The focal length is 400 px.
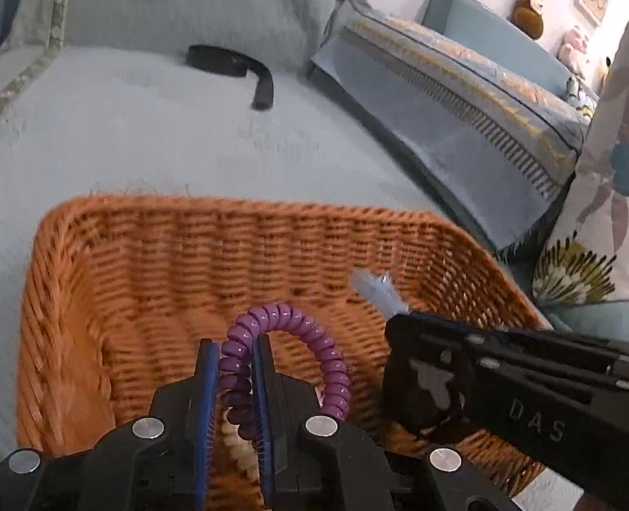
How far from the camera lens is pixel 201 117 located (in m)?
0.485

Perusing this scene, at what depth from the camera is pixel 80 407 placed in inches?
4.61

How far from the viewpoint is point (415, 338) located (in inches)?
6.64

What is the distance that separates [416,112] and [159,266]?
1.925 ft

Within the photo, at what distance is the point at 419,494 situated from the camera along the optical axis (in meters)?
0.066

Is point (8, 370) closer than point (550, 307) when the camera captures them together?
Yes

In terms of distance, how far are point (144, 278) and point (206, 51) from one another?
0.735 m

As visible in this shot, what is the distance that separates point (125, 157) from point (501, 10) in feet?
5.207

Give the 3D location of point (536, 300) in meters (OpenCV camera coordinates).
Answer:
(0.276, 0.053, 0.437)

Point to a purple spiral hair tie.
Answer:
[302, 334]

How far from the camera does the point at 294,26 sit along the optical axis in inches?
34.75

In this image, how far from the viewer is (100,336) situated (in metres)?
0.177

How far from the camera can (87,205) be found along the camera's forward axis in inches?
6.61

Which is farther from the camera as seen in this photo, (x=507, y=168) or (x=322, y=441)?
(x=507, y=168)

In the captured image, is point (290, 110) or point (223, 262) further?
point (290, 110)

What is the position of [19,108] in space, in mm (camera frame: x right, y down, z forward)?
(-357, -188, 372)

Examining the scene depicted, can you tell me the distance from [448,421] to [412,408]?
0.074 feet

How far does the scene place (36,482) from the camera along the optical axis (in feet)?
0.162
